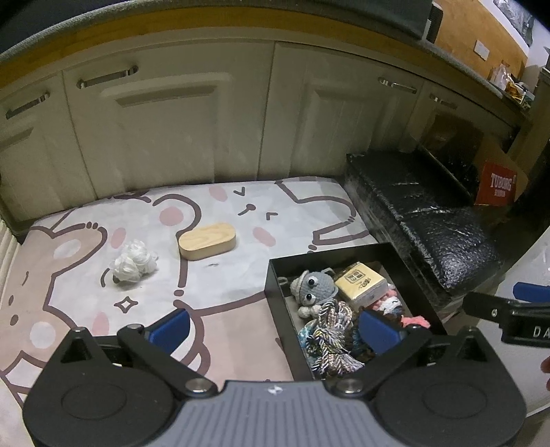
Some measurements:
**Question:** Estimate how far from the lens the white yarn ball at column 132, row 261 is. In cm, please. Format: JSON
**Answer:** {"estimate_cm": 31.5}

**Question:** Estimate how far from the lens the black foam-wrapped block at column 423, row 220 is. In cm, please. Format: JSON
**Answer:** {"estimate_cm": 39.1}

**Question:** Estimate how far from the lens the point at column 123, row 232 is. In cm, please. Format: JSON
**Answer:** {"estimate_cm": 39.4}

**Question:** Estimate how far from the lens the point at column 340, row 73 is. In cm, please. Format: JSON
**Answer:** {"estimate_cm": 36.8}

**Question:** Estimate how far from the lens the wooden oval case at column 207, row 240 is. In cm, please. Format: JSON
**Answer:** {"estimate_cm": 37.9}

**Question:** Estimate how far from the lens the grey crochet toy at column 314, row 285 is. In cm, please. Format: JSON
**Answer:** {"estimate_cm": 31.0}

